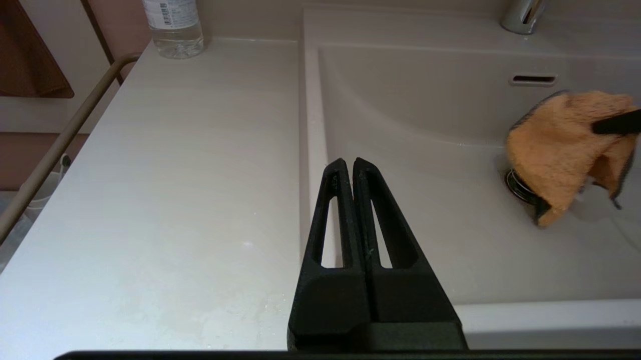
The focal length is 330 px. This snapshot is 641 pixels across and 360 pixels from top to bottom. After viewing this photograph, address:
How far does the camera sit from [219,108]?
400mm

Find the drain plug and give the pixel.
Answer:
(516, 184)

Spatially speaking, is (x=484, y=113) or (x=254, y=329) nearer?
(x=254, y=329)

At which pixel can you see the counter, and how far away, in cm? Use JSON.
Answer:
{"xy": [176, 175], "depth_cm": 32.3}

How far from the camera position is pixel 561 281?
34.4 centimetres

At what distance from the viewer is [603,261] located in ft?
1.191

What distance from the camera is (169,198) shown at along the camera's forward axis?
303mm

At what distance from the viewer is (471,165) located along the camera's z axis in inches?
17.92

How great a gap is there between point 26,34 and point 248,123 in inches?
16.62

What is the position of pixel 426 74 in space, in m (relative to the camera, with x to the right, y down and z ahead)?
(0.140, -0.148, 0.427)

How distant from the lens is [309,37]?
417 mm

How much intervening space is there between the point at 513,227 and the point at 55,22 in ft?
2.364

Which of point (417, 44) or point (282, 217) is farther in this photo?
point (417, 44)

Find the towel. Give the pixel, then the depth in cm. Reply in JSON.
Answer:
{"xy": [555, 145], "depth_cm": 34.3}

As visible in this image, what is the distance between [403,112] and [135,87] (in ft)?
1.171

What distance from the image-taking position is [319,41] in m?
0.411

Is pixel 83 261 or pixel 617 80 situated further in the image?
pixel 617 80

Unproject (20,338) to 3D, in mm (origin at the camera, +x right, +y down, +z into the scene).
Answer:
(-199, 102, 217)

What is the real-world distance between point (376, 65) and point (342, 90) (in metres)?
0.054

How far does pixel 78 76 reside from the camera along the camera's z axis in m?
0.580
